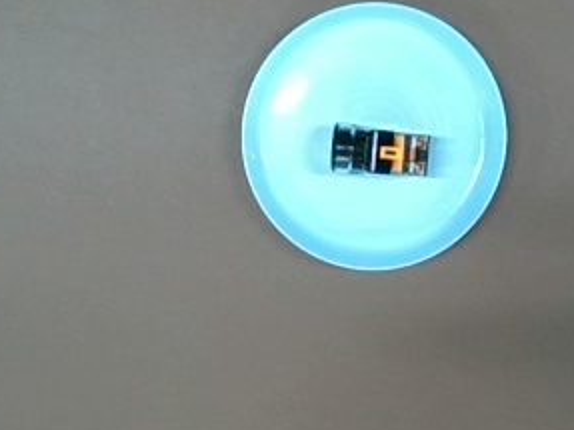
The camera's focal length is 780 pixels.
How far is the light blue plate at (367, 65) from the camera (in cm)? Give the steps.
Real size: about 18.6 cm
Edges: (375, 3), (375, 269)
Size in the image = 269 - 3 = 266 px
Distance from the camera = focal length * real size / size in the image = 780 * 18.6 / 266 = 54.5 cm
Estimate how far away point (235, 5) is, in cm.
54.8
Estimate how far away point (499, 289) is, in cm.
57.8
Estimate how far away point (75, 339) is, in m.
0.587
